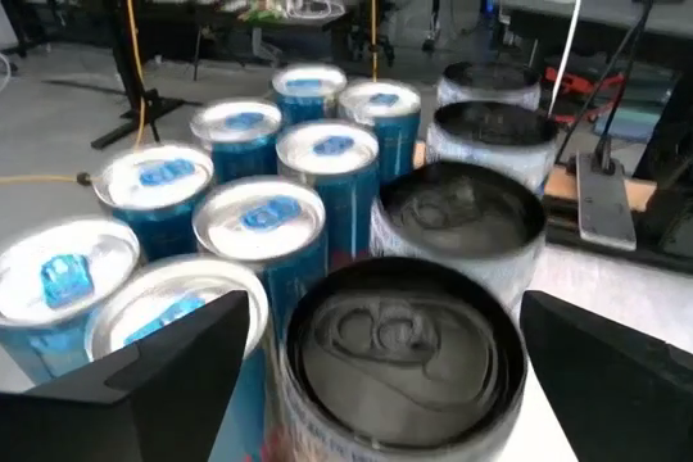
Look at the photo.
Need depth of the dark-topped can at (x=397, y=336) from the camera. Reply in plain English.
The dark-topped can at (x=397, y=336) sits 94 mm from the camera.
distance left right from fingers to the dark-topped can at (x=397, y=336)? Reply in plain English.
Measured left/right from the fingertips, the dark-topped can at (x=397, y=336) sits 2 mm to the right.
